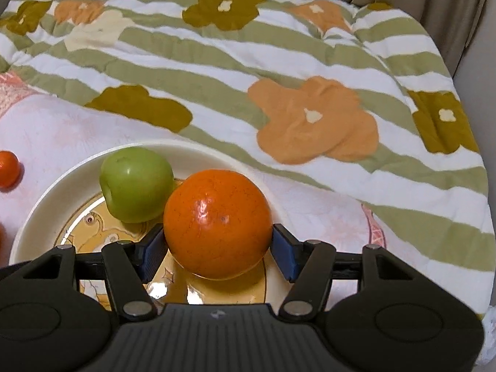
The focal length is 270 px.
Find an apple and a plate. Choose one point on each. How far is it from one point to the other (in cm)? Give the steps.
Apple: at (136, 188), depth ≈ 16.7 cm
Plate: at (41, 210), depth ≈ 17.7 cm
Gap in the image plane ≈ 8.6 cm
Depth gap = 17.7 − 16.7 = 1.0 cm
Total distance = √(gap in the image plane² + depth gap²) = √(8.6² + 1.0²) = 8.7 cm
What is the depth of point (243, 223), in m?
0.119
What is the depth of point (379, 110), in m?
0.492
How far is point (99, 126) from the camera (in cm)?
27.5
